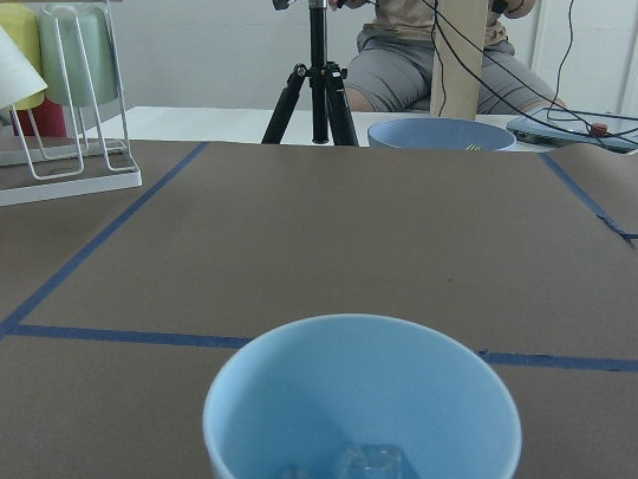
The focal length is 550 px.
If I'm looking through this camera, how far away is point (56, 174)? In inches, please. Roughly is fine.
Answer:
22 inches
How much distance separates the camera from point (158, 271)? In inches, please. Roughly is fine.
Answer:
15 inches
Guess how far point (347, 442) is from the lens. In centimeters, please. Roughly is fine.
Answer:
18 centimeters
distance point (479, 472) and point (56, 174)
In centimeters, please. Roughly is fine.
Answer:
52 centimeters
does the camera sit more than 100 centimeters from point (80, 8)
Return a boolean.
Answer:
False
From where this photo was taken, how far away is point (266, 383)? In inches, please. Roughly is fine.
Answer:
6 inches
